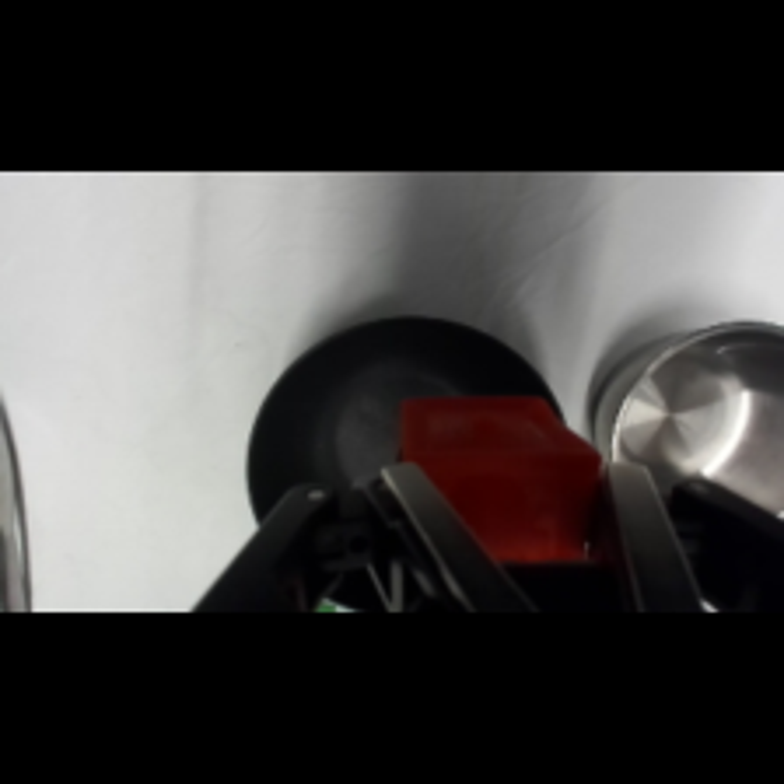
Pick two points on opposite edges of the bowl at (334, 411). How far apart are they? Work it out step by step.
True span ~ 14.3 cm
Edges: (250, 443), (510, 349)
Apparent span = sqrt((510 - 250)**2 + (443 - 349)**2) = 276 px
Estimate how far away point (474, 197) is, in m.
0.26
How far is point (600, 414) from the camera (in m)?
0.27
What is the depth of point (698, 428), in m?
0.29
